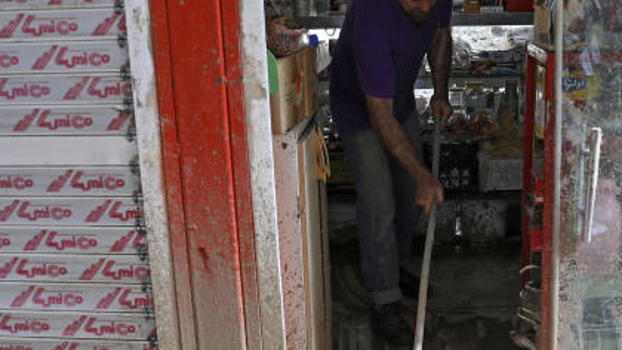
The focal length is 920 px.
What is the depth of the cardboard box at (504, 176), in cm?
630.5
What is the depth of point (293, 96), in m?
3.537
